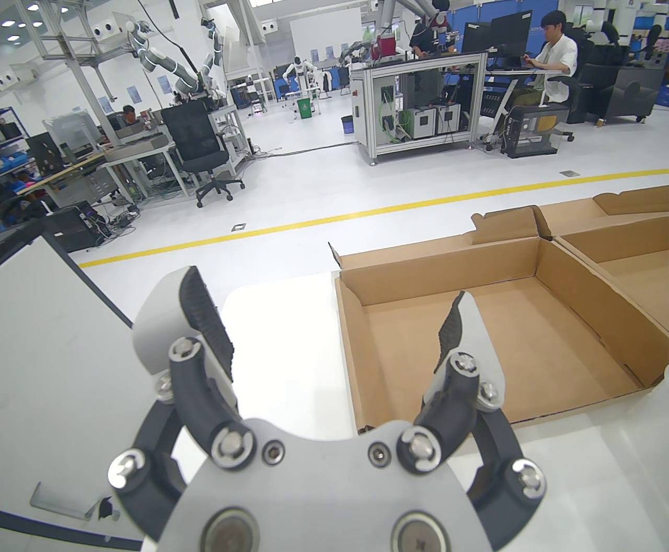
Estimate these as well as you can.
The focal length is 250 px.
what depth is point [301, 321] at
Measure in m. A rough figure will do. 0.4 m
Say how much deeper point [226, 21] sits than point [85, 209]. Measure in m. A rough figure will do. 1.3 m
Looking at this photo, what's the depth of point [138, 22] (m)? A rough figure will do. 2.4 m
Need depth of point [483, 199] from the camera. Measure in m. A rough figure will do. 2.0 m
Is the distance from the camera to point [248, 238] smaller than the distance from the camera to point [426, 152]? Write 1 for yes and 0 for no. 1
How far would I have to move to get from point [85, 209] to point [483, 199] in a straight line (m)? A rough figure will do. 4.1 m
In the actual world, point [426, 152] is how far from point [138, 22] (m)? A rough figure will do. 3.6 m
